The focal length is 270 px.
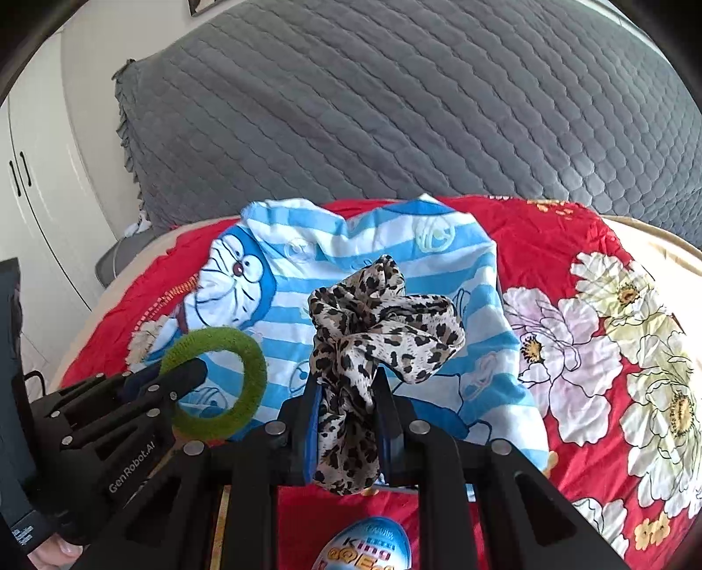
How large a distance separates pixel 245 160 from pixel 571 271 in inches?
23.63

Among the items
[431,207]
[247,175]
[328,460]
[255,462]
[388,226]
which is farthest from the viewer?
[247,175]

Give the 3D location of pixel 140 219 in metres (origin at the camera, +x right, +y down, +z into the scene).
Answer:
(-0.901, -0.379, 0.865)

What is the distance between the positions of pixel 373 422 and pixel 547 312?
8.11 inches

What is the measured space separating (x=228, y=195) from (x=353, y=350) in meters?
0.595

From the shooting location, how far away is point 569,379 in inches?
5.86

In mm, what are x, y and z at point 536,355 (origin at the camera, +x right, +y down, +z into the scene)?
(150, 39, 174)

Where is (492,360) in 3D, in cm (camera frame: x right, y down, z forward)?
(8.4, 3.2, 13.9)

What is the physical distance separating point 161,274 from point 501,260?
0.501m

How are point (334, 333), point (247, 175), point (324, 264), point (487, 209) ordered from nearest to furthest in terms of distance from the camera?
point (334, 333) < point (324, 264) < point (487, 209) < point (247, 175)

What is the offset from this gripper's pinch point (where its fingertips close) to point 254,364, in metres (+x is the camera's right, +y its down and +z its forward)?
(-0.062, 0.001, 0.035)

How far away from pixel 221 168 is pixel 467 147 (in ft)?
1.681

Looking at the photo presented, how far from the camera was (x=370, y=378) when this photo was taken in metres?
0.094

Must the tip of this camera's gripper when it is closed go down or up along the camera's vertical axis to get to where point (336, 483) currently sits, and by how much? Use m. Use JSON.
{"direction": "down", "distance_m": 0.034}

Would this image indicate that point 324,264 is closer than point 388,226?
No

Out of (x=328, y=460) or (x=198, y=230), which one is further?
(x=198, y=230)

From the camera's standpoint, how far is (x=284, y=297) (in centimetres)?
29.9

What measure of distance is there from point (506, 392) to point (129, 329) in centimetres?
43.7

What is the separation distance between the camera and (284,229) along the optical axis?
11.08 inches

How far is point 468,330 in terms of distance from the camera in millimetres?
183

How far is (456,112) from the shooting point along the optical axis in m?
0.352

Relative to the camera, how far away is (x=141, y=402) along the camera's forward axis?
0.326ft

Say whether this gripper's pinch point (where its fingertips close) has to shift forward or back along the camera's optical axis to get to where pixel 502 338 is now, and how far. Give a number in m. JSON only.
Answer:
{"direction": "forward", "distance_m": 0.020}

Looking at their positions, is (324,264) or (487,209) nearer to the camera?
(324,264)

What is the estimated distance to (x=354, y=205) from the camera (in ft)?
1.337

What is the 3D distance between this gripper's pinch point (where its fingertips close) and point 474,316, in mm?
109

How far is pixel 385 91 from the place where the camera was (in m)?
0.359
